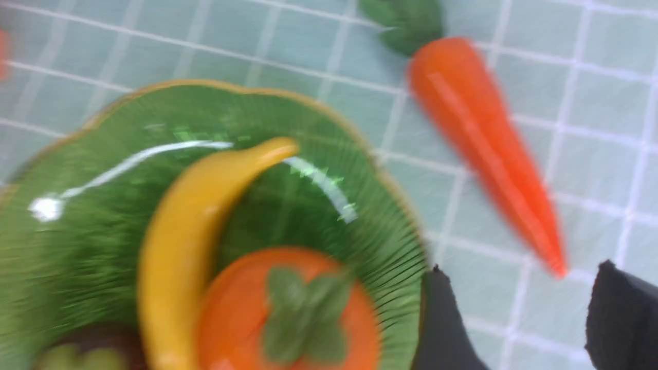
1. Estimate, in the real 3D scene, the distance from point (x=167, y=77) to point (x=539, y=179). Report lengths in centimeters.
Roughly 24.3 centimeters.
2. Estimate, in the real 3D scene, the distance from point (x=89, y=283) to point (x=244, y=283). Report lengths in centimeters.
Roughly 11.8 centimeters.
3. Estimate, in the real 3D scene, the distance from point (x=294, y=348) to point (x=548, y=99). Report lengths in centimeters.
Roughly 21.1 centimeters.
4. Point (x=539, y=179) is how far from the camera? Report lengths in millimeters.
Roughly 257 millimeters from the viewpoint.
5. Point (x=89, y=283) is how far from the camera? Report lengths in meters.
Its depth is about 0.275 meters.
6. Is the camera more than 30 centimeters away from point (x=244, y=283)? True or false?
False.
